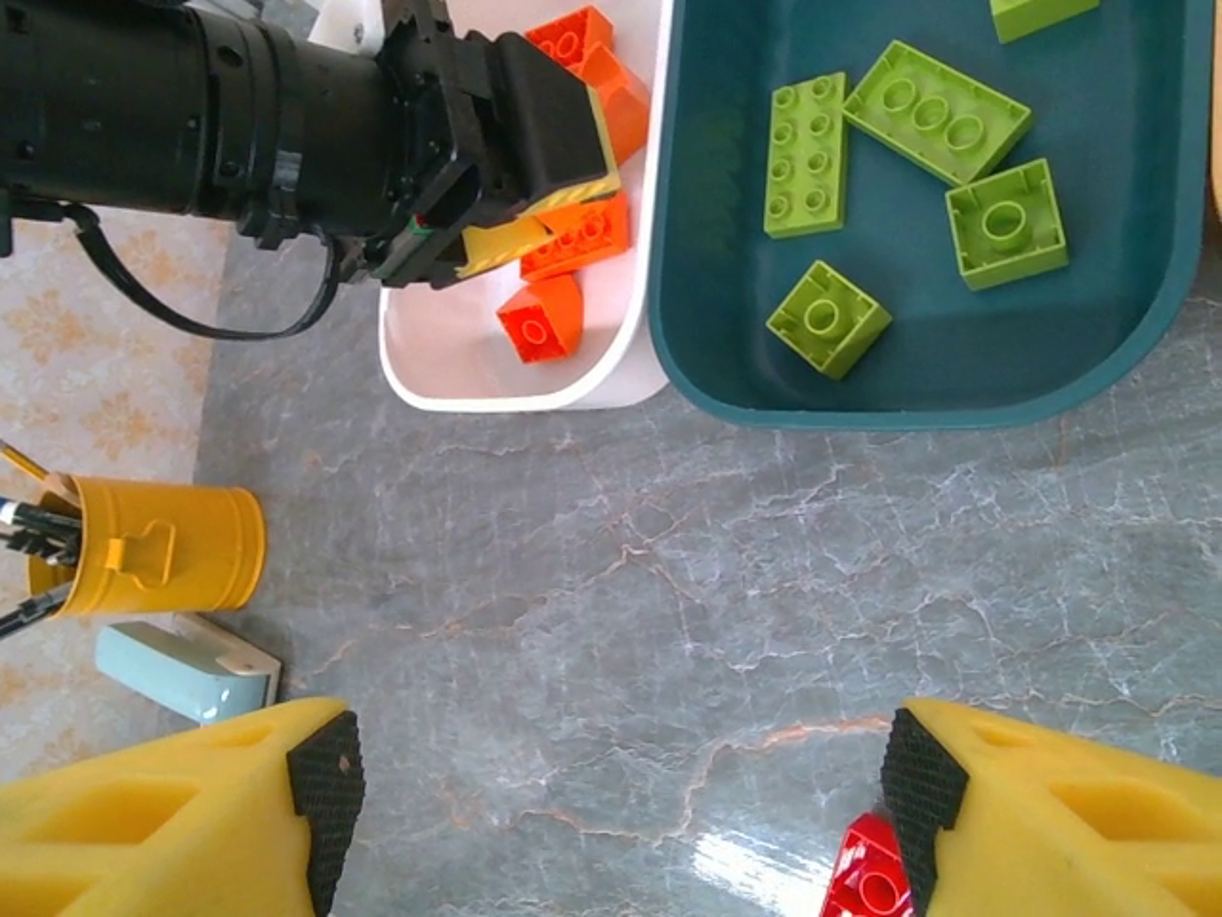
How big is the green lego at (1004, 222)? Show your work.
Real size ≈ 3.5 cm
Opposite edges: (992, 177), (1021, 278)
Size in pixels = sqrt((1021 - 992)^2 + (278 - 177)^2) = 105 px
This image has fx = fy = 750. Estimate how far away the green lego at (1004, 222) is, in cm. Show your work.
Depth = focal length * real size / size in pixels = 750 * 3.5 / 105 = 25.0 cm
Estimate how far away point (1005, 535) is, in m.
0.26
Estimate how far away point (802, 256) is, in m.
0.31
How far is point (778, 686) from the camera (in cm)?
30.0
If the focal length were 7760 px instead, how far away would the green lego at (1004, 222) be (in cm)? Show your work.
Depth = focal length * real size / size in pixels = 7760 * 3.5 / 105 = 258.7 cm
